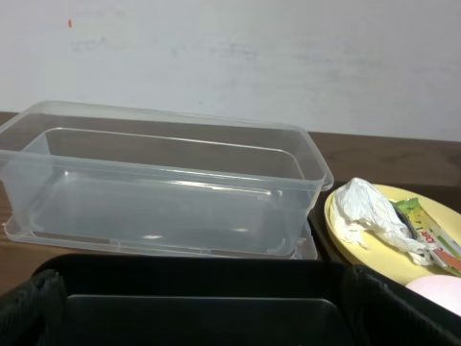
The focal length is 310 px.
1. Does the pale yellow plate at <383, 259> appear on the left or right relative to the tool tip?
Should be right.
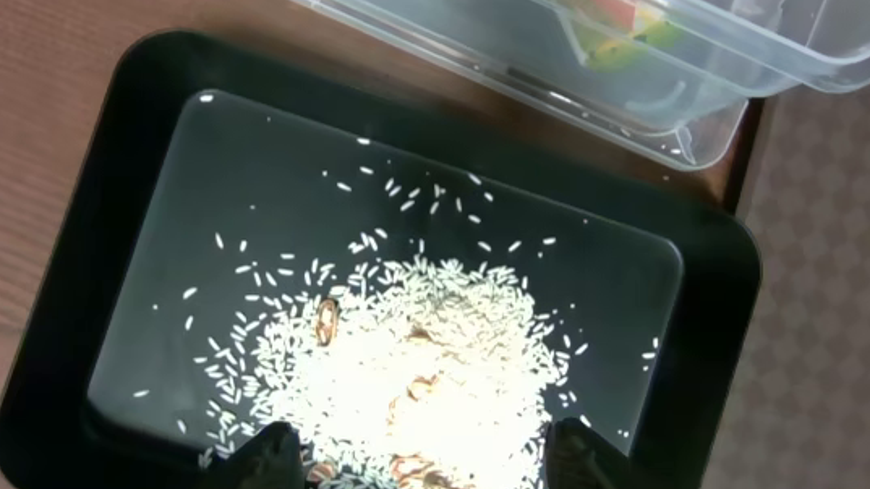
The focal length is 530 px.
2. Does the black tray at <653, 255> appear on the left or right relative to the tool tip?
Should be right.
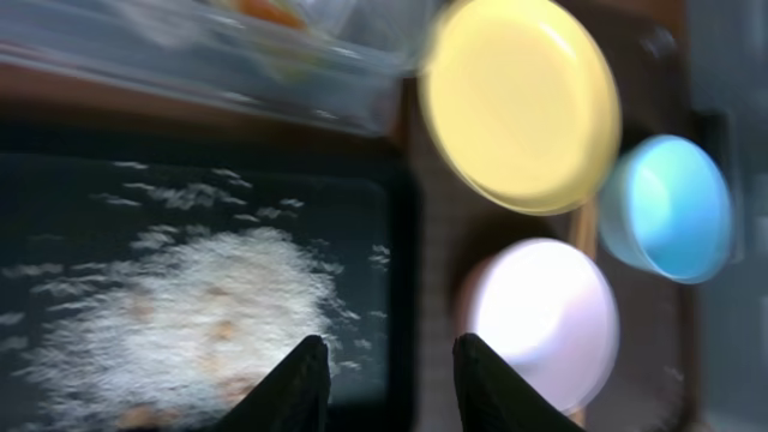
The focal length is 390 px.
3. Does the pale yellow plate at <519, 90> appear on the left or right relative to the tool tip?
Should be right.
